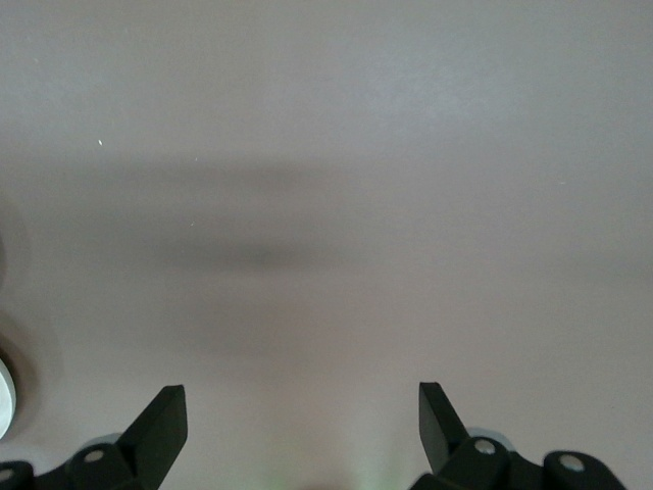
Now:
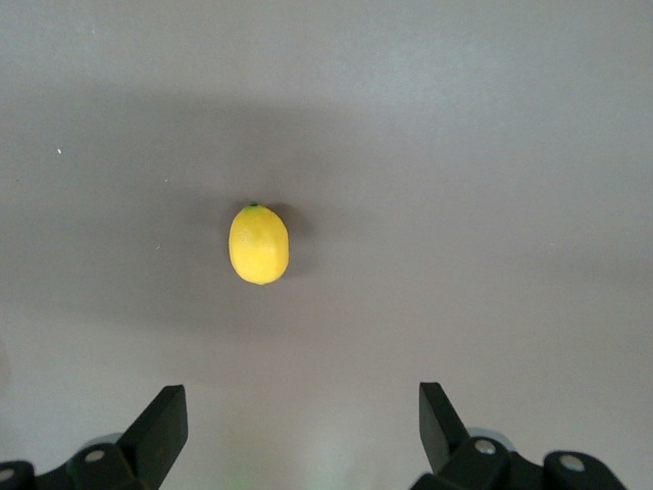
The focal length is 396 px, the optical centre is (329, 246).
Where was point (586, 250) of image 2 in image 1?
[595, 185]
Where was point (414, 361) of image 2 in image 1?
[443, 315]
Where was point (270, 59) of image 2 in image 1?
[283, 37]
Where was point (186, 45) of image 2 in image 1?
[207, 33]
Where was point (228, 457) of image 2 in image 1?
[270, 434]
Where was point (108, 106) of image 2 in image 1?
[142, 97]
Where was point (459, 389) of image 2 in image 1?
[490, 340]
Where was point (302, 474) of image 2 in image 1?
[345, 446]
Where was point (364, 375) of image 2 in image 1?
[396, 334]
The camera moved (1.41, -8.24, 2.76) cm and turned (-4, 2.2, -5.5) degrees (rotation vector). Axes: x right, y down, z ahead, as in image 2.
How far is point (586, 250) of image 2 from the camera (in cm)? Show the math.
Match in image 1: (595, 185)
Lens distortion: small
Without the rotation = (595, 185) rotated by (4, -2.2, 5.5) degrees = (582, 183)
Shift in y = 183 − 250 = -67 px
Pixels from centre = 183 − 246 = -63 px
Depth = (focal length × move down − pixels from centre × move ahead) / shift = (396 × (-8.24) − (-63) × 2.76) / (-67) = (-3263.04 − (-173.88)) / (-67) = -3089.16 / (-67) = 46.1 cm
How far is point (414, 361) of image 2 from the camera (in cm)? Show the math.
Match in image 1: (443, 315)
Lens distortion: small
Without the rotation = (443, 315) rotated by (4, -2.2, 5.5) degrees = (420, 296)
Shift in y = 296 − 361 = -65 px
Pixels from centre = 296 − 246 = 50 px
Depth = (focal length × move down − pixels from centre × move ahead) / shift = (396 × (-8.24) − 50 × 2.76) / (-65) = (-3263.04 − 138) / (-65) = -3401.04 / (-65) = 52.3 cm
